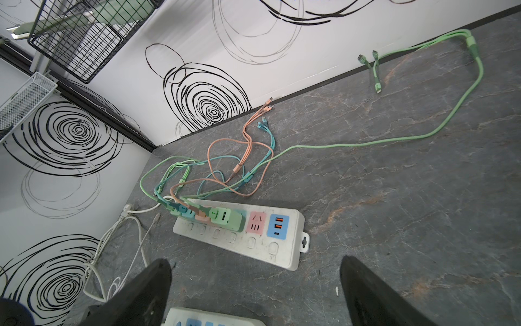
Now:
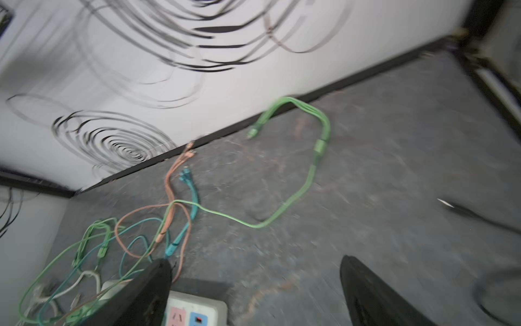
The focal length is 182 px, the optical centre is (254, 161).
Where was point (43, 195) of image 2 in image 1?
[135, 143]
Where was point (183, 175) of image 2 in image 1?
[261, 124]
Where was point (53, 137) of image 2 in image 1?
[161, 88]
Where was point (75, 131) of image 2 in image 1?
[178, 84]
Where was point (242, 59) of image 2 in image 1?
[342, 11]
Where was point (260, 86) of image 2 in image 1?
[350, 42]
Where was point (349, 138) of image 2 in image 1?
[452, 77]
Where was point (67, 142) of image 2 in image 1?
[169, 95]
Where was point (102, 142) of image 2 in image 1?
[194, 97]
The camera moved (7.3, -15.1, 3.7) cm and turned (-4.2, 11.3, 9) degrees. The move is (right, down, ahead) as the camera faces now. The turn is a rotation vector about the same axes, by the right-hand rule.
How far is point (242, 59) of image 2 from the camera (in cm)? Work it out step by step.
In image 1: (342, 11)
Lens distortion: small, but non-square pixels can throw off triangulation
Estimated depth ≈ 31.8 cm
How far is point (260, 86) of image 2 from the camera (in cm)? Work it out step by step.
In image 1: (350, 42)
Lens distortion: small, but non-square pixels can throw off triangulation
Estimated depth ≈ 36.3 cm
